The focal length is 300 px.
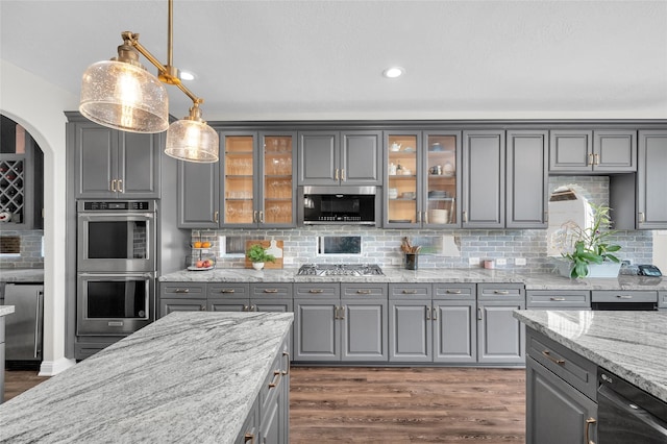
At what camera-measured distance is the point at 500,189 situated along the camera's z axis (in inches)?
125

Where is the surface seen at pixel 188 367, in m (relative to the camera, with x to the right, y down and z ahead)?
(-0.52, 0.52, 1.08)

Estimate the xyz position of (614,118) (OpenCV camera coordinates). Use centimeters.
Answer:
(299, -110, 318)

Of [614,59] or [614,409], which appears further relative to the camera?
[614,59]

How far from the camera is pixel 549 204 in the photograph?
11.3 feet

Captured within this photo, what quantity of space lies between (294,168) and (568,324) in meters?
2.58

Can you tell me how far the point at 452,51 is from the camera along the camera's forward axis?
2.14 meters

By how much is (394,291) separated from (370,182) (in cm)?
115

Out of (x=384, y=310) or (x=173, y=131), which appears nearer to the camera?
(x=173, y=131)

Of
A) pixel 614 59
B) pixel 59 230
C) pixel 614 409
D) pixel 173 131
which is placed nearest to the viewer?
pixel 614 409

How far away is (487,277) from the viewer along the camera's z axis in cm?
292

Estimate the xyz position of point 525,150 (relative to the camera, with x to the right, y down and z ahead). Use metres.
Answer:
(2.02, -0.75, 3.14)

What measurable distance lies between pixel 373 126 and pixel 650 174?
2.89 m

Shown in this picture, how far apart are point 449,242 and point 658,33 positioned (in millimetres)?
2251

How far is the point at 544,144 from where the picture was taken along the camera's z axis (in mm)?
3129

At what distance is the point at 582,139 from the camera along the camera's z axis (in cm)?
312

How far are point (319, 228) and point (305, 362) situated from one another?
1424mm

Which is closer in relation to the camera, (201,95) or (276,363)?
(276,363)

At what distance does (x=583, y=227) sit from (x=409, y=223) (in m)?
2.01

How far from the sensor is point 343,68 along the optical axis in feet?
7.82

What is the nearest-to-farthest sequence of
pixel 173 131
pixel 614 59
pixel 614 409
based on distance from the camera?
pixel 614 409, pixel 173 131, pixel 614 59

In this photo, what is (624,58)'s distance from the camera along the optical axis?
2.25 metres

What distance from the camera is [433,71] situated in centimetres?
242
